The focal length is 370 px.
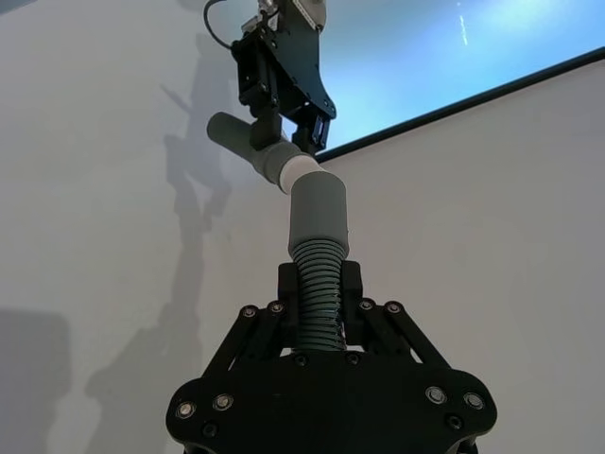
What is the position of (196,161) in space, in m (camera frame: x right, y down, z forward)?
(-0.111, -0.067, 0.381)

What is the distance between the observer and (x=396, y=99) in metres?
0.879

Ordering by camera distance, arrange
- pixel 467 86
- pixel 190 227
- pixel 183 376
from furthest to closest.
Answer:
pixel 467 86 → pixel 190 227 → pixel 183 376

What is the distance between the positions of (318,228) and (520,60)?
34.42 inches

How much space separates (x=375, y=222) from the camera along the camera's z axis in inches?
25.51

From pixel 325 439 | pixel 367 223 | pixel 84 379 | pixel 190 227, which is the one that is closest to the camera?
pixel 325 439

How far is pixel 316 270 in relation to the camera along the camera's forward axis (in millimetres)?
168

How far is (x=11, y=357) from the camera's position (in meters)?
0.195

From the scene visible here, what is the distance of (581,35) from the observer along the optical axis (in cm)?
78.4

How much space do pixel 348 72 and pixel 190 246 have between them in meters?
0.670

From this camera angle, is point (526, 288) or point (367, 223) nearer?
point (526, 288)

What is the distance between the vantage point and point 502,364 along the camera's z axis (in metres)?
0.416

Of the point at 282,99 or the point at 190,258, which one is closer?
the point at 282,99

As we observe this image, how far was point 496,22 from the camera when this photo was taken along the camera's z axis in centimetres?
77.1

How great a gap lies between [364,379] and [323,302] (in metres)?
0.053

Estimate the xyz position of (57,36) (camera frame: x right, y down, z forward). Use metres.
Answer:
(-0.192, -0.148, 0.285)

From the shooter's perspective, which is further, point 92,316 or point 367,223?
point 367,223

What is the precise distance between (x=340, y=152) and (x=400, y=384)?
0.778 metres

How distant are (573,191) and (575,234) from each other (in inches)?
3.45

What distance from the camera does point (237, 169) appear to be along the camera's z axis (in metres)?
0.443

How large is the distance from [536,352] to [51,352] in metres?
0.458

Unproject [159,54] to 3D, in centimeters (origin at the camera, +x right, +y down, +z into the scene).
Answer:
(-15.3, -18.2, 38.8)

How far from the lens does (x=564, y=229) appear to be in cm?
49.7
